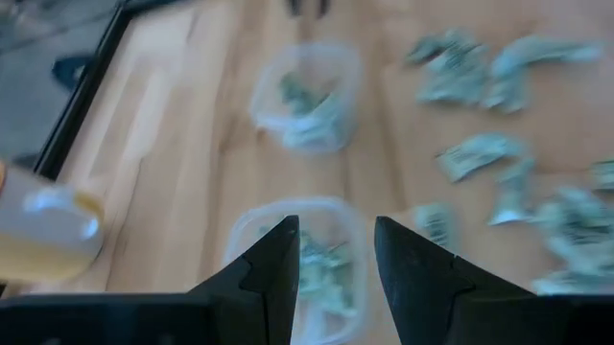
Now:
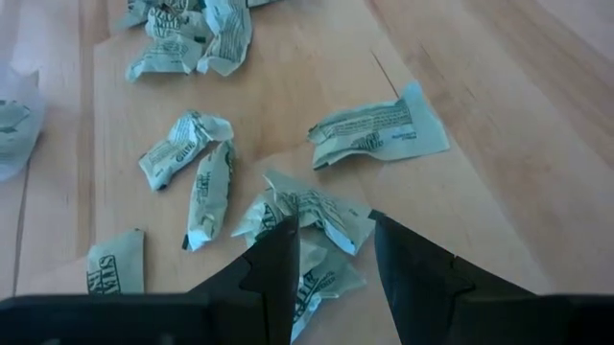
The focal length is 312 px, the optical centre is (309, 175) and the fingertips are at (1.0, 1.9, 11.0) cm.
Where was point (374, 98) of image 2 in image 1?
out of view
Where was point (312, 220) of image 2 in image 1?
[605, 224]
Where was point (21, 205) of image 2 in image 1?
[345, 170]
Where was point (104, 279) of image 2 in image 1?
[433, 228]
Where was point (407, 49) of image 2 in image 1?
out of view
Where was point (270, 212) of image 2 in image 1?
[565, 213]
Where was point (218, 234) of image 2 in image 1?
[524, 217]
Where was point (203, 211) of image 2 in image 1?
[518, 201]
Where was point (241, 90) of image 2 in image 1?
[523, 123]
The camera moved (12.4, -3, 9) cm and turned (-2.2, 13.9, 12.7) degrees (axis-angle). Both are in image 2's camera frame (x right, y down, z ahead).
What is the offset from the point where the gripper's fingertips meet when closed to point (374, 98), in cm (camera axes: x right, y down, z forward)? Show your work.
Same point in image 1: out of view, so can't triangulate
Depth by eye ≈ 15.2 cm
Right of the camera = (x − centre x) × depth ÷ focal length = (374 − 309) × 15.2 ÷ 312 = 3.2 cm
Down from the camera = (y − centre y) × depth ÷ focal length = (98 − 175) × 15.2 ÷ 312 = -3.8 cm
Offset = (right, down, depth) − fingertips = (3.2, -3.8, 15.2) − (1.0, 1.9, 11.0) = (2.2, -5.7, 4.2) cm
Between the fingers? no
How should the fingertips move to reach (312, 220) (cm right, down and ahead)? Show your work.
Same point in image 1: (605, 224)
Lens distortion: small
Corrected for the turn = (605, 224) rotated by (2.2, -13.9, -12.7) degrees = (488, 157)
Disparity in x = 488 − 312 = 176 px
Pixels from centre = 488 − 309 = 179 px
Depth = (focal length × move right − pixels from centre × move ahead) ÷ disparity = (312 × 12.4 − 179 × 9) ÷ 176 = (3868.8 − 1611) ÷ 176 = 2257.8 ÷ 176 = 12.8 cm
Right of the camera = (x − centre x) × depth ÷ focal length = (312 − 309) × 12.8 ÷ 312 = 0.1 cm
Down from the camera = (y − centre y) × depth ÷ focal length = (220 − 175) × 12.8 ÷ 312 = 1.8 cm
Offset = (right, down, depth) − fingertips = (0.1, 1.8, 12.8) − (1.0, 1.9, 11.0) = (-0.9, -0.1, 1.8) cm
Between the fingers? no
